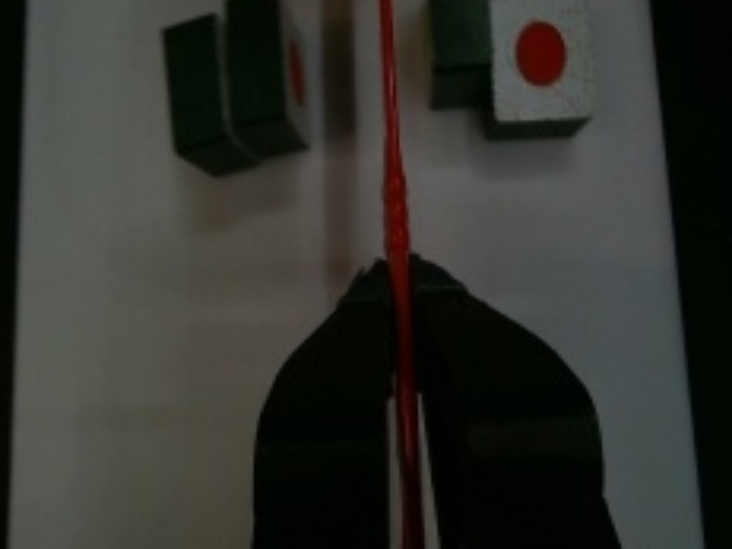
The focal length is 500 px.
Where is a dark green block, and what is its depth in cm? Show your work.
Pixel: (467, 23)
Edges: (433, 23), (490, 21)
Span in pixels = √((490 - 433)² + (23 - 21)²) = 57 px
Actual span ≈ 2.1 cm
Distance = focal length · actual span / span in pixels = 500 · 2.1 / 57 = 18.4 cm
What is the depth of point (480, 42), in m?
0.180
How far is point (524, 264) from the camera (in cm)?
20.7
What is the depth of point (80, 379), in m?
0.220
